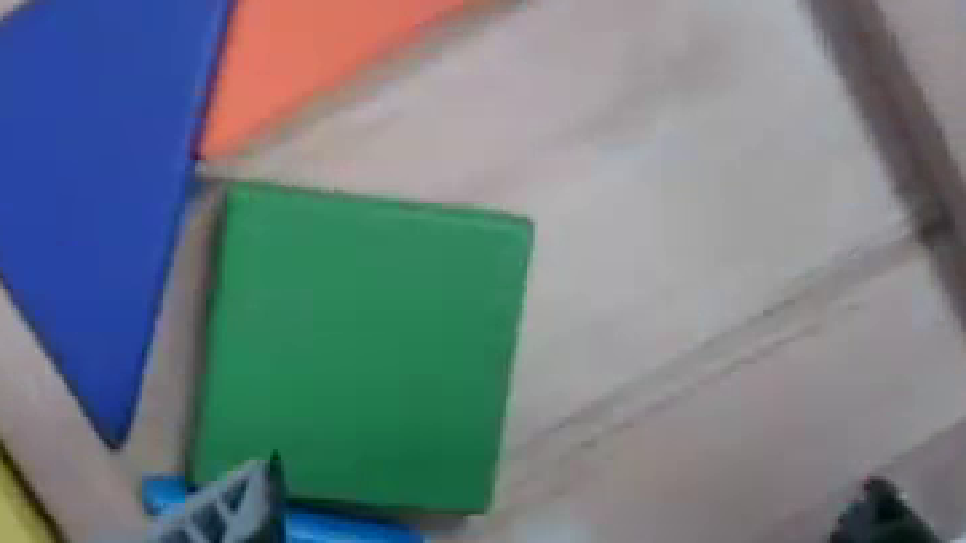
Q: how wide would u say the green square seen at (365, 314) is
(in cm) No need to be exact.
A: 4
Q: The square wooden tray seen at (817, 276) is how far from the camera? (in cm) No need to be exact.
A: 15
